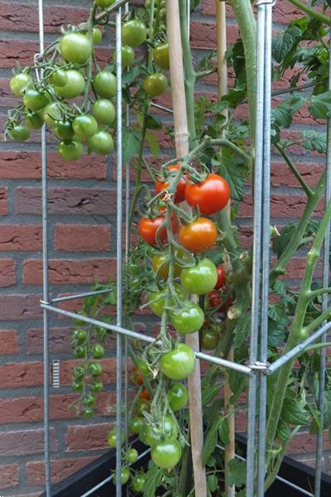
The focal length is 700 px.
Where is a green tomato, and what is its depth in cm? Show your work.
Pixel: (199, 277)
Edges: (183, 286), (216, 269)
Span in pixels = √((216 - 183)² + (286 - 269)²) = 37 px
Actual span ≈ 4.2 cm
Distance from the camera = focal length · actual span / span in pixels = 700 · 4.2 / 37 = 79.5 cm
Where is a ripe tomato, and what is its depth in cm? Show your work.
Pixel: (208, 194)
Edges: (186, 200), (229, 188)
Span in pixels = √((229 - 186)² + (200 - 188)²) = 45 px
Actual span ≈ 5.2 cm
Distance from the camera = focal length · actual span / span in pixels = 700 · 5.2 / 45 = 80.9 cm
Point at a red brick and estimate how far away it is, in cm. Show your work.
Pixel: (66, 200)
Edges: (16, 200), (115, 201)
Span in pixels = √((115 - 16)² + (201 - 200)²) = 99 px
Actual span ≈ 19.9 cm
Distance from the camera = focal length · actual span / span in pixels = 700 · 19.9 / 99 = 140.7 cm
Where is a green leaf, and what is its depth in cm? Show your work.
Pixel: (285, 42)
Edges: (274, 58), (296, 26)
Span in pixels = √((296 - 274)² + (58 - 26)²) = 39 px
Actual span ≈ 5.8 cm
Distance from the camera = focal length · actual span / span in pixels = 700 · 5.8 / 39 = 104.1 cm
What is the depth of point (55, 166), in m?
1.37
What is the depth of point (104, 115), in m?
0.91
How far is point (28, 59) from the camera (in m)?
1.34
